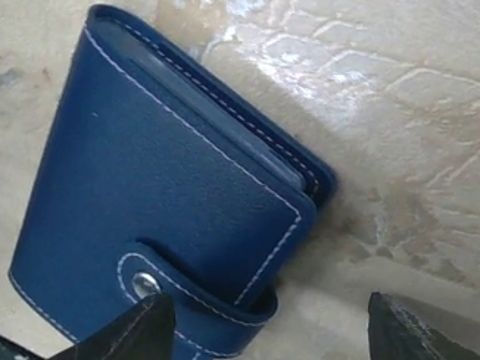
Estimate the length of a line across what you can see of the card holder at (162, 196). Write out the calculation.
True size ≈ 7.8 cm
Edge pixels: (49, 137), (275, 306)
Size in the image = √((275 - 49)² + (306 - 137)²) = 282 px
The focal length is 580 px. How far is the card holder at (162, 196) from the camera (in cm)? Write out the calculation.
Depth = focal length · true size / size in the image = 580 · 7.8 / 282 = 16.0 cm
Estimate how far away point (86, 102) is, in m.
0.146
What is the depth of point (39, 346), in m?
0.243
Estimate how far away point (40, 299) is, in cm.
19.3
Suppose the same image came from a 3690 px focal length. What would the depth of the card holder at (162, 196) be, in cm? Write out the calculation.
Depth = focal length · true size / size in the image = 3690 · 7.8 / 282 = 102.1 cm
